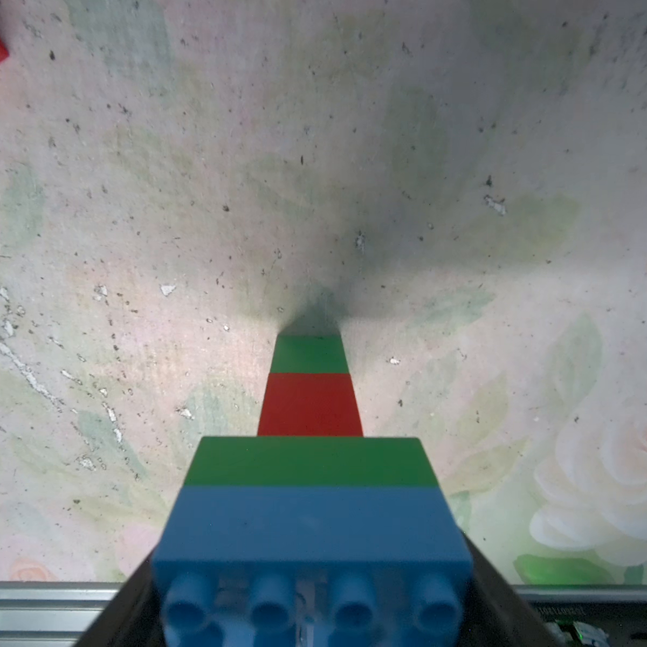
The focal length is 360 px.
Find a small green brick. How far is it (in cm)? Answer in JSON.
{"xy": [302, 353], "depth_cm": 15.8}
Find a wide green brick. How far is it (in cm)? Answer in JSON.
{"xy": [234, 459], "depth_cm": 8.3}
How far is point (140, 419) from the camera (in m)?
0.193
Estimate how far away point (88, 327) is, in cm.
17.6
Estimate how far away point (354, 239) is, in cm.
16.1
